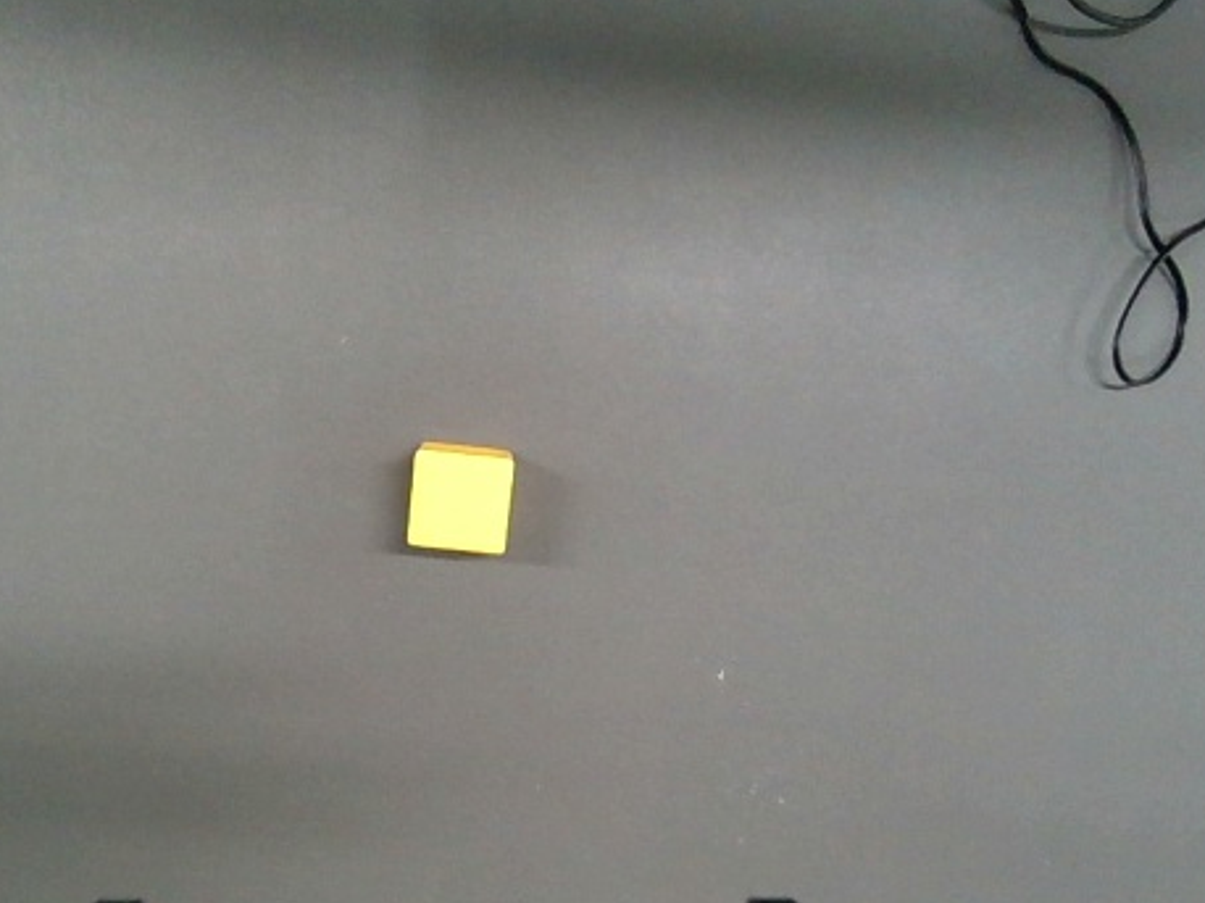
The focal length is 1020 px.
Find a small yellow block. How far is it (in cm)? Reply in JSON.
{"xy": [461, 480], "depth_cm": 52.0}
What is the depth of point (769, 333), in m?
0.56
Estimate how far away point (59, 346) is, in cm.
54.9
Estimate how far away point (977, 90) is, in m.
0.54
